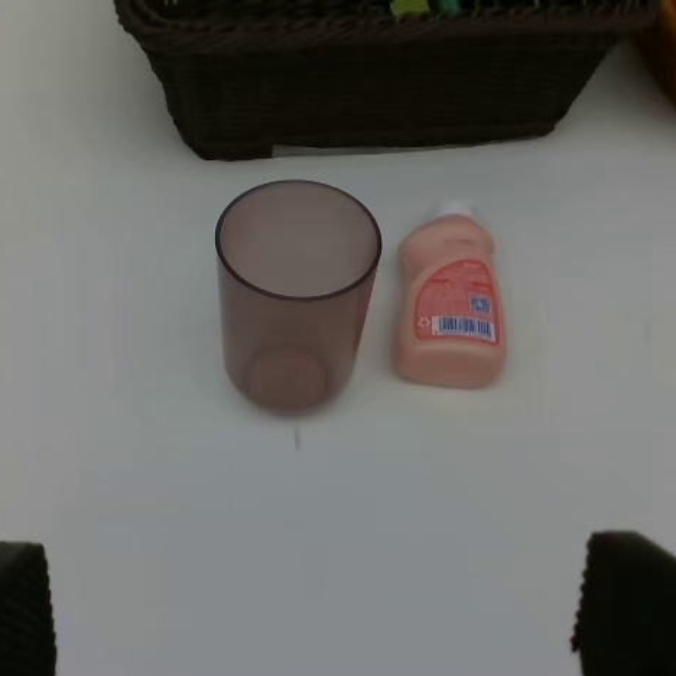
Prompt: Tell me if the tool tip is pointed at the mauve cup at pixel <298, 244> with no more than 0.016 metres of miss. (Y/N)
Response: N.

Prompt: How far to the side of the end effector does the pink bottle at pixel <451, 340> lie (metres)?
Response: 0.075 metres right.

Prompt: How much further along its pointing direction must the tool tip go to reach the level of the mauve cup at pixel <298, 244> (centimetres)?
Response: 26.2 centimetres.

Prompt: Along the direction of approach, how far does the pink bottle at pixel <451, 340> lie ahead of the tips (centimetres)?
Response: 28.2 centimetres.

